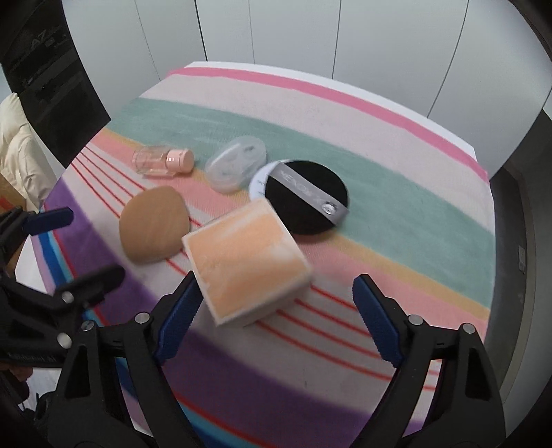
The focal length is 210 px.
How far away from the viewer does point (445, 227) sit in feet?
0.507

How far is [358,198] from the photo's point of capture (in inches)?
6.72

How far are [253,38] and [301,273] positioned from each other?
1.237 m

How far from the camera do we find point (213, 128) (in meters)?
0.219

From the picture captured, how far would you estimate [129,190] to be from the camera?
0.184 m

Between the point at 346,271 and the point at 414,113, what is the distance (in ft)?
0.850

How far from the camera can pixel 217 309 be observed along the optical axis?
0.295 ft

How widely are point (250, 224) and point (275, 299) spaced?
4.0 cm

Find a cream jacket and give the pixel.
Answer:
(17, 155)

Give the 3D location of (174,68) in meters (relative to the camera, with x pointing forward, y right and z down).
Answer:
(1.003, -0.660, -0.960)

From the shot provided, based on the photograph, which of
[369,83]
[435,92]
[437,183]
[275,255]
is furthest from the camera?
[369,83]

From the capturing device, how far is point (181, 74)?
12.34 inches

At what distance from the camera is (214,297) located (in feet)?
0.304

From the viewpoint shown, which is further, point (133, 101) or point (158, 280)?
point (133, 101)

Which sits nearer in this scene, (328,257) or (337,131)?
(328,257)

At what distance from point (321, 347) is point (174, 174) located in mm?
194

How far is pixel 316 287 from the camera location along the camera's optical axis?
139 mm

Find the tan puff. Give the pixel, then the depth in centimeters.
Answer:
(154, 227), 14.6 centimeters

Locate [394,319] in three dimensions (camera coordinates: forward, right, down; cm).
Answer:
(7.1, 4.8, 4.2)

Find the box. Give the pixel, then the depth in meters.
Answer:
[248, 269], 0.099 meters
